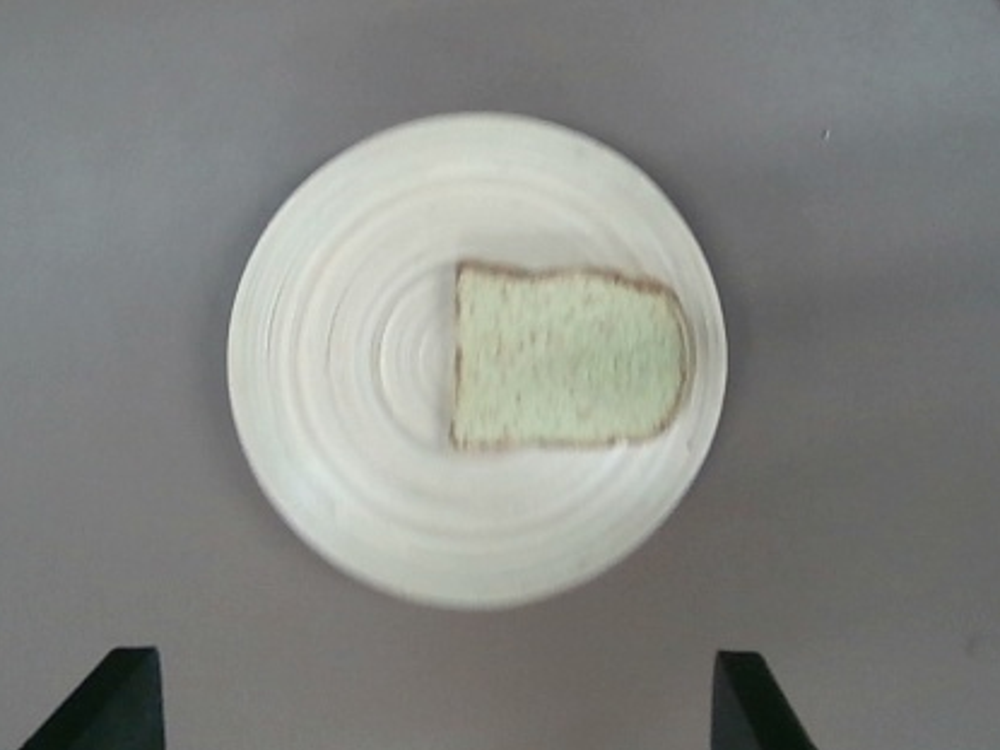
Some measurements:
Prompt: Can the hand, opened 0.7 m, get around the plate? Yes or no?
Response: yes

